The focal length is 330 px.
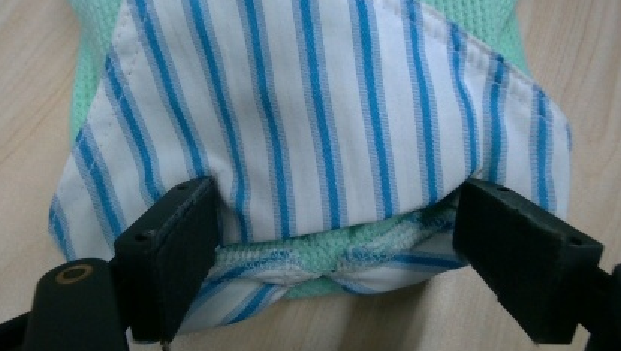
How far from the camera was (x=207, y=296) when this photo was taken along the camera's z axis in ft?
0.295

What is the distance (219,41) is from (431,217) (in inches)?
3.07

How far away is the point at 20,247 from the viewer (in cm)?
10.2

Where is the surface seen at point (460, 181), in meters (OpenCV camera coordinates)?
(0.041, 0.002, 0.090)

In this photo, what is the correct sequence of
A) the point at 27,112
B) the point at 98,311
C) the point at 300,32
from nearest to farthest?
the point at 98,311 < the point at 300,32 < the point at 27,112

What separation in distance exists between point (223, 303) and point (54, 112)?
0.293 feet

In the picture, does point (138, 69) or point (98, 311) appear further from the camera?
point (138, 69)

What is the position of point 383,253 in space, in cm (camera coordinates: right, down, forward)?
(2.1, 2.2, 9.2)

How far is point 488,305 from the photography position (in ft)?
0.359

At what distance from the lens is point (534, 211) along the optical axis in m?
0.071

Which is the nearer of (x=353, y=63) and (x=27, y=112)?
(x=353, y=63)

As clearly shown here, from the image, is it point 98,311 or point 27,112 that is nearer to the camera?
point 98,311

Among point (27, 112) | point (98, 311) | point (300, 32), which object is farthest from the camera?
point (27, 112)

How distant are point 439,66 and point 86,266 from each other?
0.098 meters

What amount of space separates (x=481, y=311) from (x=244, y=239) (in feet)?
0.272

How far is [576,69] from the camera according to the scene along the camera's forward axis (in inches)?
5.17

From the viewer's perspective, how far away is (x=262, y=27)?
3.39 inches

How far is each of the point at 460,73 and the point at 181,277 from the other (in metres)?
0.091

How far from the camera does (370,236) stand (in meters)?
0.092

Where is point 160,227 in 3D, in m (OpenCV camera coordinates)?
(-0.029, 0.010, 0.063)

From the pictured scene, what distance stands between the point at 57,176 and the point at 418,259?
0.119m

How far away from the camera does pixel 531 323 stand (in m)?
0.065

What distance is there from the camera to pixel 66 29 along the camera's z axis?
11.8 centimetres
